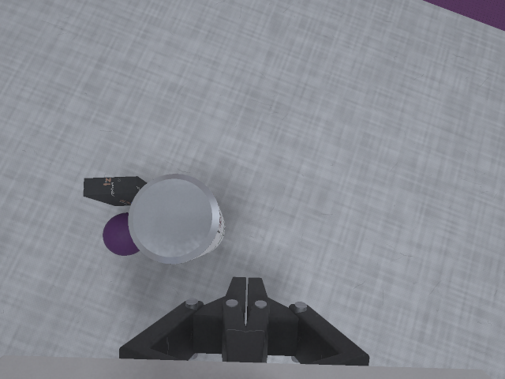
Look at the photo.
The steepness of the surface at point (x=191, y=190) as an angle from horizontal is 0 degrees.
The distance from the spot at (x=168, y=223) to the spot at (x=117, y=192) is 91 mm.
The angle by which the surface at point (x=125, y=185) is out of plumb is 90 degrees.
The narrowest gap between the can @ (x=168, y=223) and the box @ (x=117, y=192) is 22 mm.
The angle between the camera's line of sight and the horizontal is 79 degrees.
